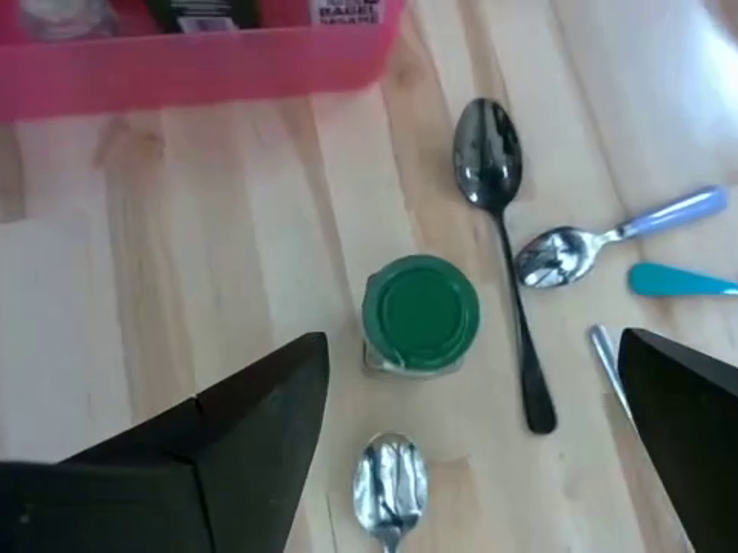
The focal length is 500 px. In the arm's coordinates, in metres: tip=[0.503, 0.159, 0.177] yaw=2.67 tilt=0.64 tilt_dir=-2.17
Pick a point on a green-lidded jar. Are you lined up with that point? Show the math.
Green-lidded jar: pixel (422, 298)
Going straight down, the gripper lands at: (428, 394)
Error right in the image: about -0.010 m
Error up in the image: about 0.031 m
Image right, in the arm's axes = (cos(yaw), sin(yaw)) = (cos(2.67), sin(2.67)) = (-0.891, 0.454)
Image up, in the arm's axes = (-sin(yaw), cos(yaw)) = (-0.454, -0.891)
Move = error right * image right + error up * image up = -0.010 * (-0.891, 0.454) + 0.031 * (-0.454, -0.891) = (-0.005, -0.032) m
New position = tip + move = (0.503, 0.159) + (-0.005, -0.032) = (0.498, 0.127) m
Length of the move = sqrt((-0.005)^2 + (-0.032)^2) = 0.032 m
Lined up (within 0.02 m)? 0.032 >= 0.02, so no
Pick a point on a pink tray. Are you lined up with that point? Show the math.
Pink tray: pixel (19, 79)
Going straight down, the gripper lands at: (428, 394)
Error right in the image: about -0.211 m
Error up in the image: about 0.150 m
Image right, in the arm's axes = (cos(yaw), sin(yaw)) = (cos(2.67), sin(2.67)) = (-0.891, 0.454)
Image up, in the arm's axes = (-sin(yaw), cos(yaw)) = (-0.454, -0.891)
Move = error right * image right + error up * image up = -0.211 * (-0.891, 0.454) + 0.150 * (-0.454, -0.891) = (0.120, -0.229) m
New position = tip + move = (0.503, 0.159) + (0.120, -0.229) = (0.623, -0.070) m
Length of the move = sqrt(0.120^2 + (-0.229)^2) = 0.259 m
Lined up (within 0.02 m)? 0.259 >= 0.02, so no
